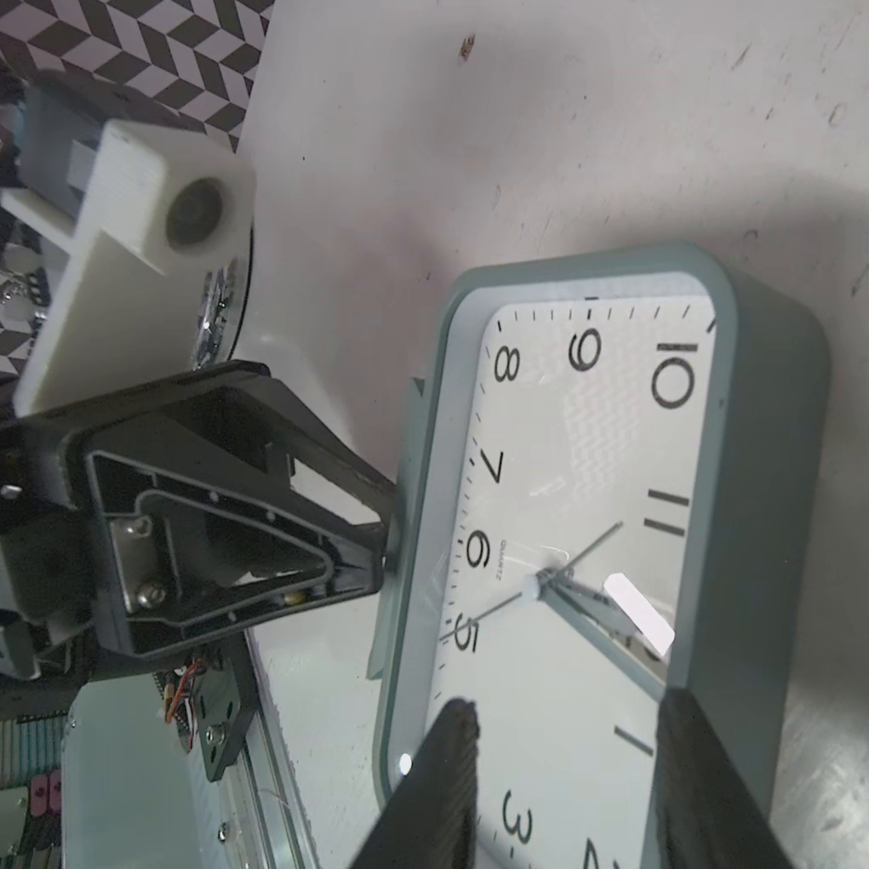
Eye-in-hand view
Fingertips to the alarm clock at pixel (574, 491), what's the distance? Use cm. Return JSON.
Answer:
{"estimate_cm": 5.7}
